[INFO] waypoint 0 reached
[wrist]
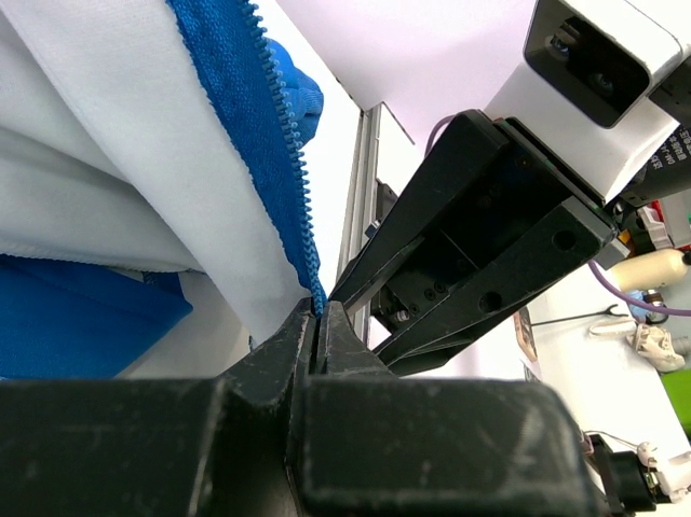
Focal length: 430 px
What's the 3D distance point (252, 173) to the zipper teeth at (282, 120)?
23 mm
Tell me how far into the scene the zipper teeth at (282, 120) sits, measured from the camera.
122 mm
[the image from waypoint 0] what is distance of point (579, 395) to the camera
1976 mm
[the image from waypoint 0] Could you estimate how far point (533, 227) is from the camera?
150 mm
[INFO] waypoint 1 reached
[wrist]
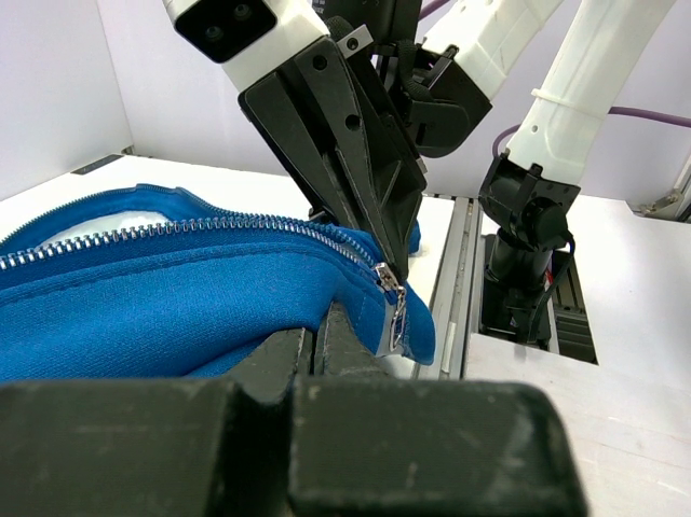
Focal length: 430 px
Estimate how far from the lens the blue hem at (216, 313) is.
114 mm
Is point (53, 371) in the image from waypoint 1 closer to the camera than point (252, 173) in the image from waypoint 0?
yes
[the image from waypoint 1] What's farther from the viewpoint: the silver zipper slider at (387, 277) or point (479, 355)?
point (479, 355)
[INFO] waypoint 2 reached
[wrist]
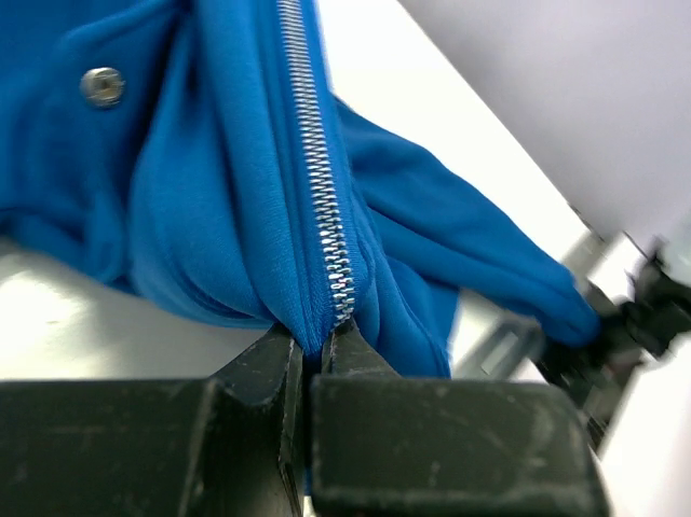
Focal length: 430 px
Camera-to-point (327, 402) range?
41 mm
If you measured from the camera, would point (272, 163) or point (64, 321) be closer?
point (272, 163)
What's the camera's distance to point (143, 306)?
282 mm
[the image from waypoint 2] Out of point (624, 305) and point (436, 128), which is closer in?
point (624, 305)
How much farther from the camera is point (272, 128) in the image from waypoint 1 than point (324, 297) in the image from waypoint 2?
111 mm
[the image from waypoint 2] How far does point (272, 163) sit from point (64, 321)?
212 mm
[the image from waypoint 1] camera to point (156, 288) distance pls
120 mm
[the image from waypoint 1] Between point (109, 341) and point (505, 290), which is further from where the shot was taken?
point (505, 290)
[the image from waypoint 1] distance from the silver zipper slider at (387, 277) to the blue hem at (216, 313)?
86 mm
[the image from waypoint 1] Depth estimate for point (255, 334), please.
115 mm
